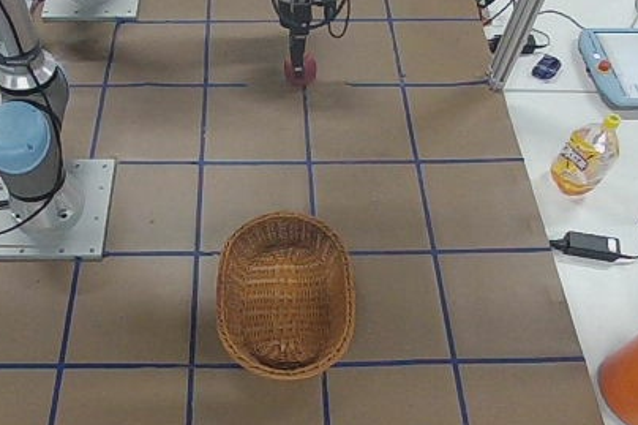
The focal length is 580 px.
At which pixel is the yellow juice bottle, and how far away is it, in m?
(591, 150), 1.257 m
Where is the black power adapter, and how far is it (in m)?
(599, 247), 1.254 m
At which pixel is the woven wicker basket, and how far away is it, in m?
(286, 300), 1.106 m
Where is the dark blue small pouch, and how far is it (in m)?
(545, 70), 1.522 m
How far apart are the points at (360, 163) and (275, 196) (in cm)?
21.3
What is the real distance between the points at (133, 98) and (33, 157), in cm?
43.5
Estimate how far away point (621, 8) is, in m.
1.685
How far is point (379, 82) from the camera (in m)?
1.424
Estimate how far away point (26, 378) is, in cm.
105.5
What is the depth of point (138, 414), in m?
1.021
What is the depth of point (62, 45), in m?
1.485
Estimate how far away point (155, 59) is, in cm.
146.8
